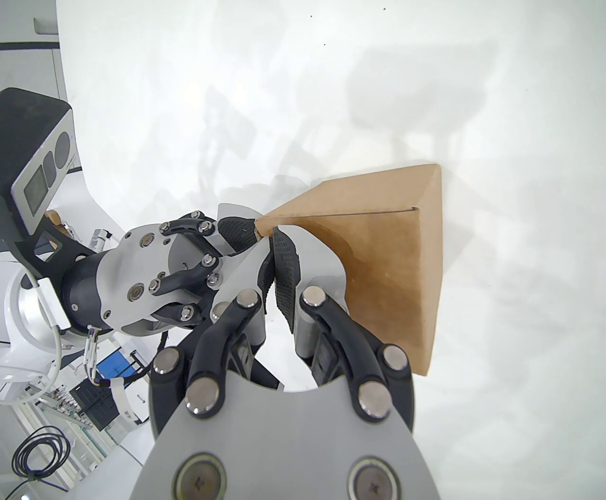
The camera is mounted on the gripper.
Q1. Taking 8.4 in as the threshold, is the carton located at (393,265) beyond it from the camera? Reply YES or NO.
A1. NO

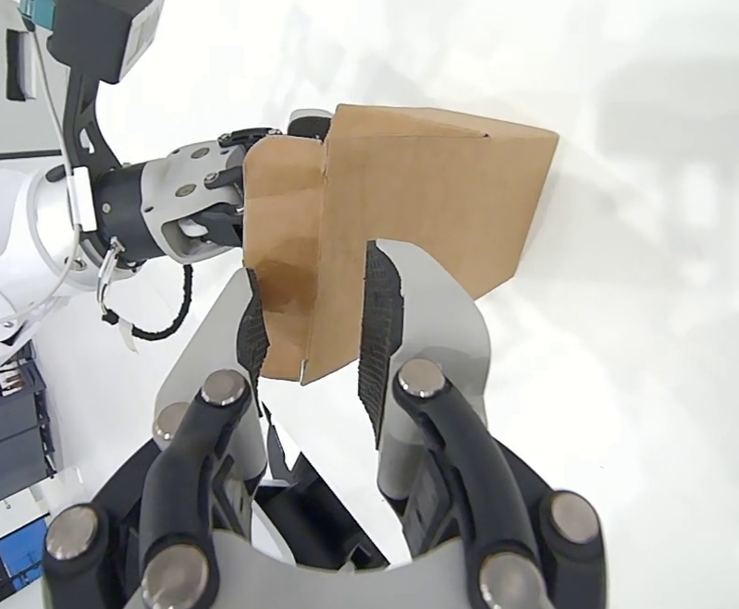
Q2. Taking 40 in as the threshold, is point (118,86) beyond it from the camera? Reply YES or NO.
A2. NO

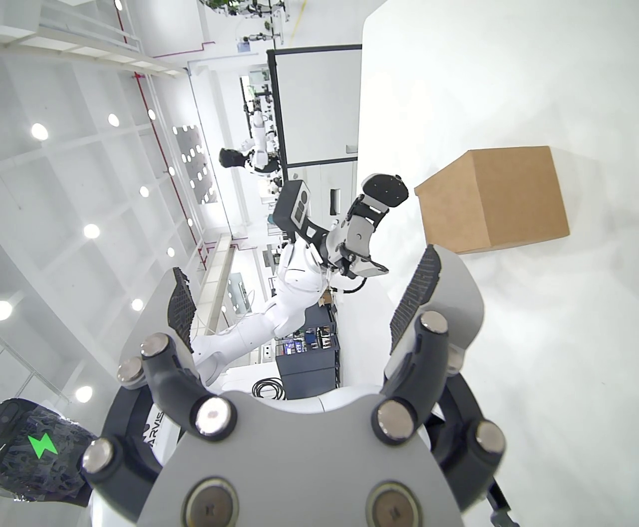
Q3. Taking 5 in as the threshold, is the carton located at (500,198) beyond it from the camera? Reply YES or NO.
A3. YES

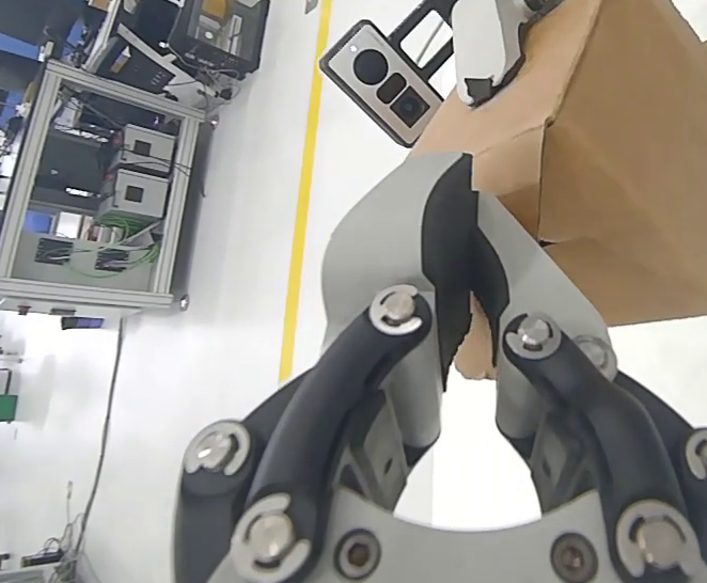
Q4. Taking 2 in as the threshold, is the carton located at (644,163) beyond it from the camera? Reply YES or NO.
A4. YES

